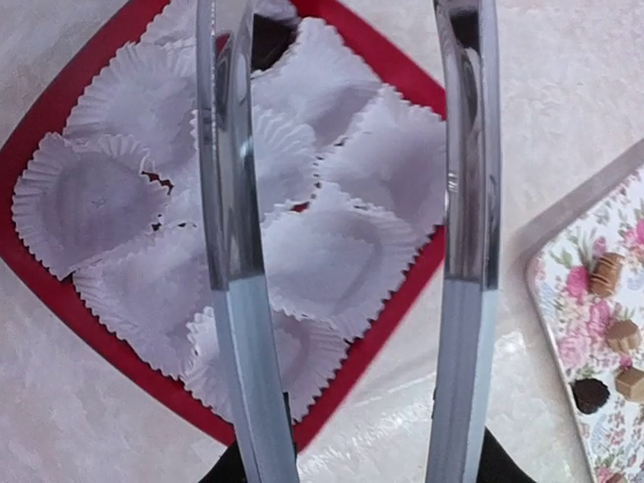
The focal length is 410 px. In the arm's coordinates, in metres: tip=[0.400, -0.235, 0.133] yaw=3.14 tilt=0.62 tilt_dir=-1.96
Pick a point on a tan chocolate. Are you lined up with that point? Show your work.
Tan chocolate: at (622, 336)
Spot straight below the gripper: (308, 335)
Error right in the picture ≈ 0.226 m
Error up in the picture ≈ -0.032 m
Picture right, in the arm's axes = (cos(yaw), sin(yaw)) = (cos(3.14), sin(3.14)) = (-1.000, 0.002)
Picture up, in the arm's axes = (-sin(yaw), cos(yaw)) = (-0.002, -1.000)
Move = error right × picture right + error up × picture up = 0.226 × (-1.000, 0.002) + (-0.032) × (-0.002, -1.000) = (-0.226, 0.032) m
Goal = tip + move = (0.400, -0.235) + (-0.226, 0.032) = (0.174, -0.203) m
Distance to move = √((-0.226)² + 0.032²) = 0.228 m
Lined up (within 0.02 m)? 0.228 ≥ 0.02, so no
